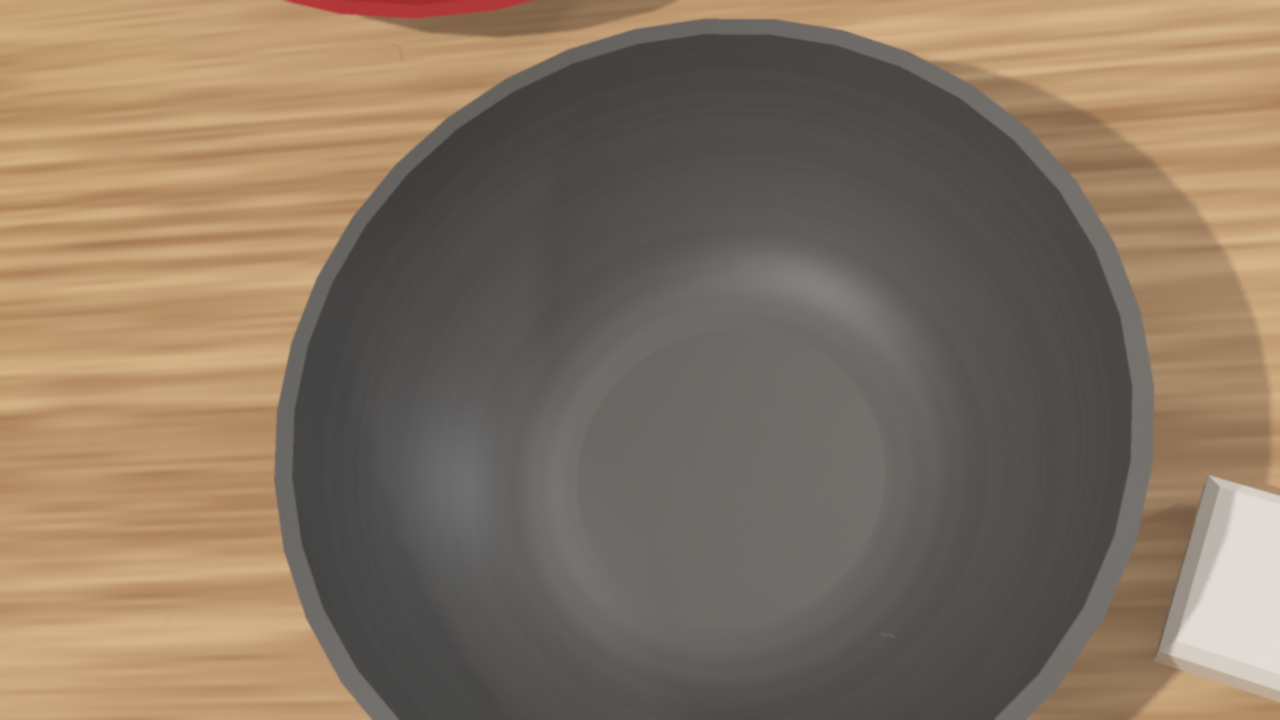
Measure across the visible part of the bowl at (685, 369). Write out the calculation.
True span ≈ 13.4 cm
Endpoints: (286, 369), (1150, 369)
Apparent span = 1150 - 286 = 864 px
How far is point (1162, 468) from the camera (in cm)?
27.1
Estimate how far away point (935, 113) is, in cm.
26.2
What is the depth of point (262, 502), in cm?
30.1
